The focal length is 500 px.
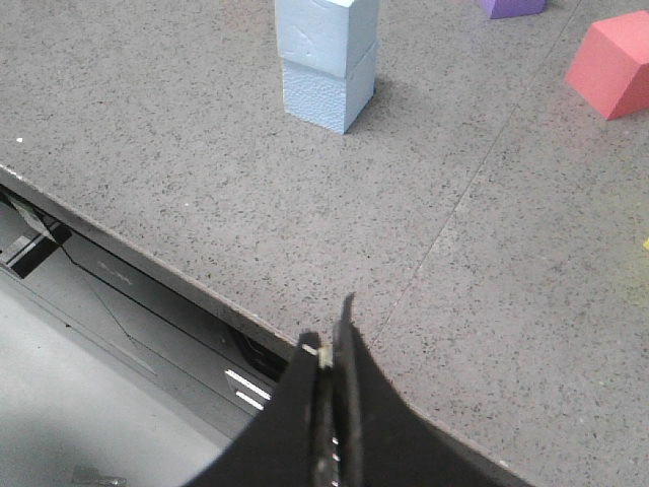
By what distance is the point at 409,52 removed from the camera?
0.504 metres

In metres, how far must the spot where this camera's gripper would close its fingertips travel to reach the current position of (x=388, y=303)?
0.230

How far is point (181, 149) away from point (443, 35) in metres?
0.297

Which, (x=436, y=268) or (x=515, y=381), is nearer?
(x=515, y=381)

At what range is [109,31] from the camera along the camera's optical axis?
1.678 feet

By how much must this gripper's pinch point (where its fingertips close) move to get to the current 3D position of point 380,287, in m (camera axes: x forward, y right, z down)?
(0.232, 0.038, 0.007)

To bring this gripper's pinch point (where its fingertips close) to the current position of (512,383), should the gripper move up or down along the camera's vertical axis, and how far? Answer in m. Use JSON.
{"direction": "down", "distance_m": 0.062}

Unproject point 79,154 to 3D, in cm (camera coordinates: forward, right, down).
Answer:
(41.4, -19.9, -6.3)

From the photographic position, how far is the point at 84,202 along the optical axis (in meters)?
0.387

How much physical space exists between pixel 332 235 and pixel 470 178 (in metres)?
0.128

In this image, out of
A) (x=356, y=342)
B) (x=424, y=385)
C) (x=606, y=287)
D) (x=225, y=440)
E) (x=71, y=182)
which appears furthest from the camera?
(x=225, y=440)

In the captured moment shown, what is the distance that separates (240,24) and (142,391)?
2.982 feet

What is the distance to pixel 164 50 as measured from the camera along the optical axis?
49.7 cm

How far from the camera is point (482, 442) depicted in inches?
11.48

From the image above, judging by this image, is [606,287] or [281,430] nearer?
[281,430]

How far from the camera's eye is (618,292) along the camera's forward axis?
0.350 meters

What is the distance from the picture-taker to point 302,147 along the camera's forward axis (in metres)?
0.425

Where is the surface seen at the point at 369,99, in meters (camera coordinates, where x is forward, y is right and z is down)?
(0.461, 0.044, -0.121)

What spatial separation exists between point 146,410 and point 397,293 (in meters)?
0.962

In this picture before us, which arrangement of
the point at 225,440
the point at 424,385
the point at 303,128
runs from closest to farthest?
1. the point at 424,385
2. the point at 303,128
3. the point at 225,440

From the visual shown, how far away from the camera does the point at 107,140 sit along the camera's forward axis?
42.5 centimetres

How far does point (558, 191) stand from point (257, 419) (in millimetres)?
385

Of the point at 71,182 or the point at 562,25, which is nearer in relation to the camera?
the point at 71,182

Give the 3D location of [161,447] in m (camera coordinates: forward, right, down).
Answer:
(1.078, -0.342, 0.463)

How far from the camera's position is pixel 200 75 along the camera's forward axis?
1.563 ft

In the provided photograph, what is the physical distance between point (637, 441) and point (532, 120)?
272mm

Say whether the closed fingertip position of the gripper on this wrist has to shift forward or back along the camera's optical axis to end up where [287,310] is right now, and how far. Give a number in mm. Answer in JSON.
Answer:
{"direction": "forward", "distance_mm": 220}
